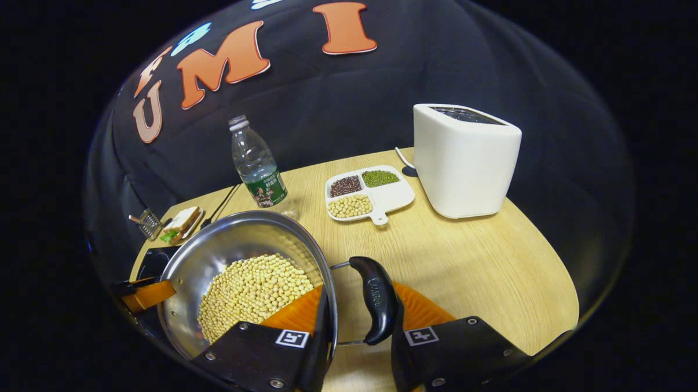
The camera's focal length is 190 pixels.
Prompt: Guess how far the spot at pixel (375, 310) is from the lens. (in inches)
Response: about 3.4 in

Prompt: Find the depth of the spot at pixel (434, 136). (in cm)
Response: about 21.9 cm

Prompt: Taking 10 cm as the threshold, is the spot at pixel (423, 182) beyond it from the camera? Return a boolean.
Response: true

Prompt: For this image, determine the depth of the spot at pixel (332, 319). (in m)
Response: about 0.088 m

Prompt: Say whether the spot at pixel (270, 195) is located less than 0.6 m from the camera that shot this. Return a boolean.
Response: true

